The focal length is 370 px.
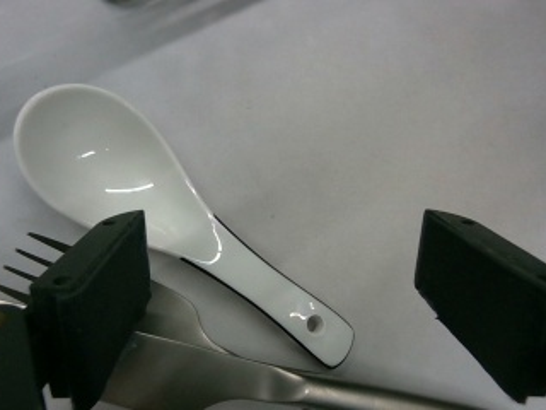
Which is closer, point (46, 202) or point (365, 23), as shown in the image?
point (46, 202)

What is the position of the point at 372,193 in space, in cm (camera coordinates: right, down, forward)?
(4.1, -0.5, 15.7)

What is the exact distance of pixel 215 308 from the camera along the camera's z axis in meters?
0.13

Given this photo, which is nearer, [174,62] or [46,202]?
[46,202]

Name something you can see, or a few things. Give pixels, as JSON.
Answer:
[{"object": "white ceramic spoon", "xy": [149, 212]}]

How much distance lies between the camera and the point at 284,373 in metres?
0.12

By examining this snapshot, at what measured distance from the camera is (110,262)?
7.3cm

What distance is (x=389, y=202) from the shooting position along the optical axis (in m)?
0.16

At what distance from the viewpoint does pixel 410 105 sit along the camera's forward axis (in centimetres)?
17.2

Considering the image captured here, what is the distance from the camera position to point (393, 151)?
0.16m

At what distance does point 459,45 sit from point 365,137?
3.03 inches

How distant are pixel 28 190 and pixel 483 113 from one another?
19.8cm

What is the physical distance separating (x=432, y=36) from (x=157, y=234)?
0.16m

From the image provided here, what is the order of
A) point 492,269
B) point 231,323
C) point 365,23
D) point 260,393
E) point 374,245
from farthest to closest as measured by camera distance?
point 365,23 > point 374,245 > point 231,323 > point 260,393 > point 492,269

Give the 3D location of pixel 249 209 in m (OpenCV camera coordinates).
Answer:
(-0.009, 0.002, 0.142)

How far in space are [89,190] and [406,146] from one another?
0.13 metres

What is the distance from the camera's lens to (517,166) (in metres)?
0.18

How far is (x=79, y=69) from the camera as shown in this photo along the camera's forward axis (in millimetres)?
138
